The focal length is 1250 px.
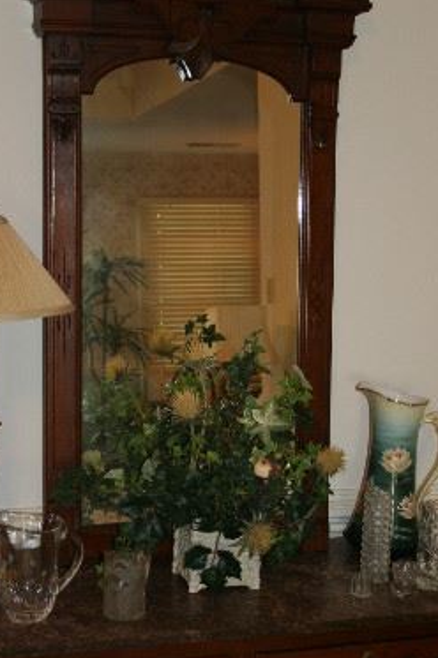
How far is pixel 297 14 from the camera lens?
8.21 ft

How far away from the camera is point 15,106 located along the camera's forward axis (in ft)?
7.86

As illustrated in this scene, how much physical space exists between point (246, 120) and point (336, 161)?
22cm

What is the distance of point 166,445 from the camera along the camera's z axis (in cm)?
229

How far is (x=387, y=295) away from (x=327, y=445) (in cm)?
35

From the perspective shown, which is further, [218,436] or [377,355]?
[377,355]

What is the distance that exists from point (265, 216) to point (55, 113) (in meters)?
0.46

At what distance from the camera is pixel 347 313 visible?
2645 millimetres

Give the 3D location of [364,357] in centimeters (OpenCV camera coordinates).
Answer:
(31, 6, 267)

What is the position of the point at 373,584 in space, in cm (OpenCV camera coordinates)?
(30, 50, 240)

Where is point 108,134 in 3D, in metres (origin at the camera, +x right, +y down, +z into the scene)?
(-0.21, -0.37, 2.41)

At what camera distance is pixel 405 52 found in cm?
263

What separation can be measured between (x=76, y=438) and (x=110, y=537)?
21cm

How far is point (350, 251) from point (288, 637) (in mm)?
849

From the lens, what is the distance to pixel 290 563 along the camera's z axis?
8.22 feet

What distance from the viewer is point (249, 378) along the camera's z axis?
2.34 m

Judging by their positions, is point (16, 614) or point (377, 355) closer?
point (16, 614)

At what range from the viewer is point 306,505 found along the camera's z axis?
94.0 inches

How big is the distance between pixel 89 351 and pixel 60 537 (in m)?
0.39

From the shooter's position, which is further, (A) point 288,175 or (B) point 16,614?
(A) point 288,175

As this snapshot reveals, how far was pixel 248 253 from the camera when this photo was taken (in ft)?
8.21
